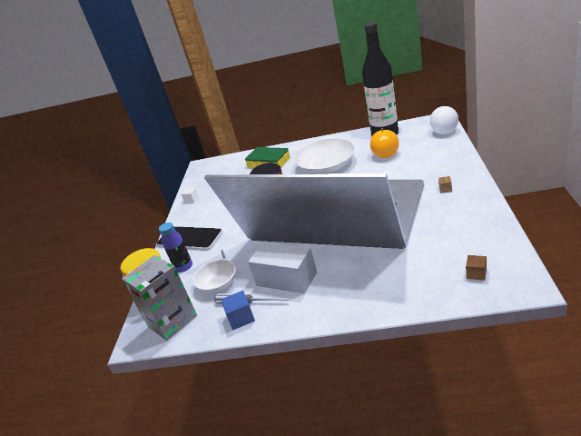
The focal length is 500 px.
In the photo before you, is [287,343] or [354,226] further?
[354,226]

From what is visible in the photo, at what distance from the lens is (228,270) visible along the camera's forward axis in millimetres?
1042

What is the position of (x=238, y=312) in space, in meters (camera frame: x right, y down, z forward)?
(-0.093, 0.169, 0.896)

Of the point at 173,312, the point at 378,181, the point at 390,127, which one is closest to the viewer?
the point at 378,181

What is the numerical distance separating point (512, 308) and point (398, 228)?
0.24 metres

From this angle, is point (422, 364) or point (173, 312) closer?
point (173, 312)

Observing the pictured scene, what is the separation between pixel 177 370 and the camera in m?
2.12

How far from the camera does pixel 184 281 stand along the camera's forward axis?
1.06m

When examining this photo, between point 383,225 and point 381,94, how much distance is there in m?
0.50

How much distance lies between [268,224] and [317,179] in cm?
21.8

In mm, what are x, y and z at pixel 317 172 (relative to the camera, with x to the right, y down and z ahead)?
(68, -116, 1267)

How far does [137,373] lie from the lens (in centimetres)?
215.9

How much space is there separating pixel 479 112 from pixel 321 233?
5.310ft

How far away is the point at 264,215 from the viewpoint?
102.3cm

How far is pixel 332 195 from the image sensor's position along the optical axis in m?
0.90

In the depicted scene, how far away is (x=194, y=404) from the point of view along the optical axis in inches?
77.12

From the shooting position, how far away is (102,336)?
2.41 metres

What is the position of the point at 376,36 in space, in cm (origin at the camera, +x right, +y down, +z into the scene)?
(21.3, -45.0, 124.8)

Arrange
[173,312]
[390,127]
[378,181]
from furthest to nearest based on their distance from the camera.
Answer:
[390,127] → [173,312] → [378,181]

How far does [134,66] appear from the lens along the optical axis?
258.2 cm

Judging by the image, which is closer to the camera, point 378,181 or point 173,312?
point 378,181

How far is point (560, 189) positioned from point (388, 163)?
1682 millimetres

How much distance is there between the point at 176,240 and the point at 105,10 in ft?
6.07
